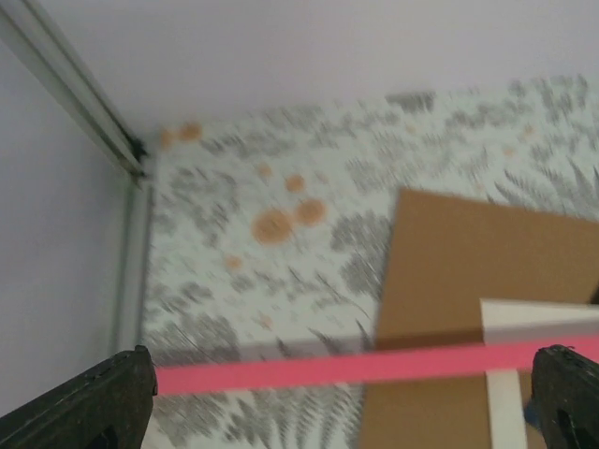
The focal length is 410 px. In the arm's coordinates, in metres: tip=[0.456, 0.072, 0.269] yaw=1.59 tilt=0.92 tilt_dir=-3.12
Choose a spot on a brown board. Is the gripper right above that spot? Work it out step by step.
Brown board: pixel (475, 250)
Going straight down, the gripper lands at: (343, 415)
Error right in the image ≈ 0.128 m
Error up in the image ≈ 0.142 m
Image right, in the arm's axes = (cos(yaw), sin(yaw)) = (cos(1.59), sin(1.59)) = (-0.019, 1.000)
Image up, in the arm's axes = (-sin(yaw), cos(yaw)) = (-1.000, -0.019)
Move = error right × image right + error up × image up = 0.128 × (-0.019, 1.000) + 0.142 × (-1.000, -0.019) = (-0.144, 0.125) m
Goal = tip + move = (0.456, 0.072) + (-0.144, 0.125) = (0.312, 0.197) m
Distance to move = √((-0.144)² + 0.125²) = 0.191 m
Lined up (within 0.02 m)? 0.191 ≥ 0.02, so no
